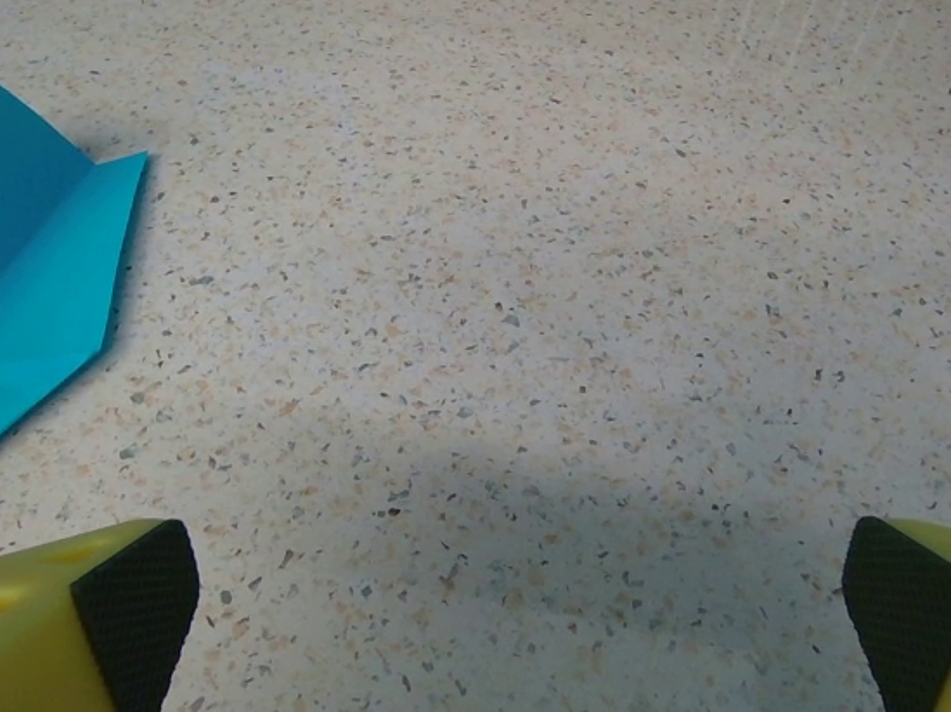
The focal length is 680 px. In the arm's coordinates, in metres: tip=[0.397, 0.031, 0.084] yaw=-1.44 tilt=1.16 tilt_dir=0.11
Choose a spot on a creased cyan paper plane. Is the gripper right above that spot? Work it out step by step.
Creased cyan paper plane: pixel (40, 210)
Going straight down, the gripper lands at: (503, 676)
Offset right in the picture ≈ -0.157 m
Offset up in the picture ≈ 0.138 m
Picture right, in the arm's axes = (cos(yaw), sin(yaw)) = (cos(-1.44), sin(-1.44)) = (0.130, -0.991)
Picture up, in the arm's axes = (-sin(yaw), cos(yaw)) = (0.991, 0.130)
Move = offset right · picture right + offset up · picture up = -0.157 · (0.130, -0.991) + 0.138 · (0.991, 0.130) = (0.116, 0.174) m
New position = tip + move = (0.397, 0.031) + (0.116, 0.174) = (0.513, 0.205) m
Distance to move = √(0.116² + 0.174²) = 0.209 m
Lined up (within 0.02 m)? 0.209 ≥ 0.02, so no
